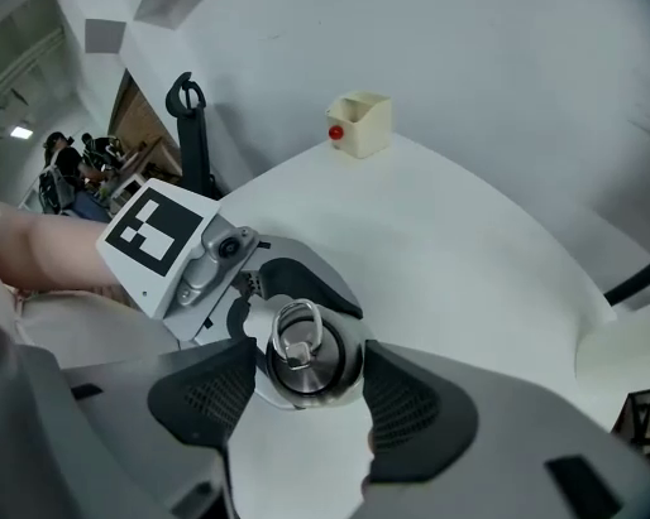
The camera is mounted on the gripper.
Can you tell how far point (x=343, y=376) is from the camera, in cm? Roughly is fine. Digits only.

9

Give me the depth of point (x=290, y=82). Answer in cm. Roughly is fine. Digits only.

53

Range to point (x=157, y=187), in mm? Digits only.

118

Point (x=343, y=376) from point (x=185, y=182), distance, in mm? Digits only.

999

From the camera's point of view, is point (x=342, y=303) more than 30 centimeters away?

no

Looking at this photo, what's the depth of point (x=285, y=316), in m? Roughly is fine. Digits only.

0.10

